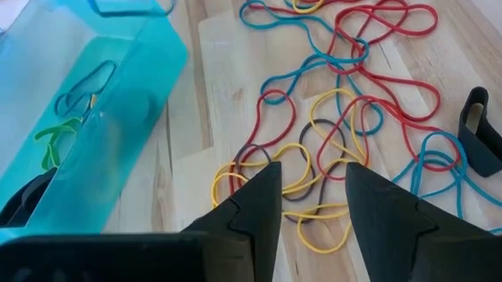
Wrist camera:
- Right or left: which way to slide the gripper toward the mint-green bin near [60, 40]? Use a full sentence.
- To center on the mint-green bin near [60, 40], the arm must translate left.
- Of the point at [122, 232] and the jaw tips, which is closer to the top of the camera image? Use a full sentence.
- The jaw tips are closer to the top edge than the point at [122, 232].
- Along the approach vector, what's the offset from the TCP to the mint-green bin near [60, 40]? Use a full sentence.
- Looking down the gripper's axis, the fingertips are behind the mint-green bin near [60, 40] by 27.8 cm.
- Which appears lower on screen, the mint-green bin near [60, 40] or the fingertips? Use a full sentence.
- The fingertips are lower in the shot.
